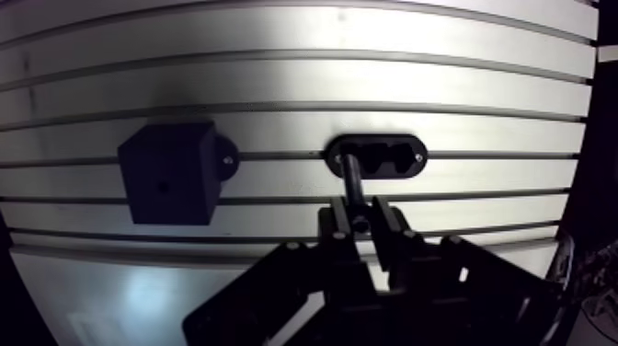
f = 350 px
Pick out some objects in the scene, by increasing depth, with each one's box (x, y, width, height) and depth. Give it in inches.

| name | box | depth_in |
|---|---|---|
| dark purple box | [118, 123, 103, 102] | 11.0 |
| black oval socket plate | [324, 134, 104, 45] | 12.9 |

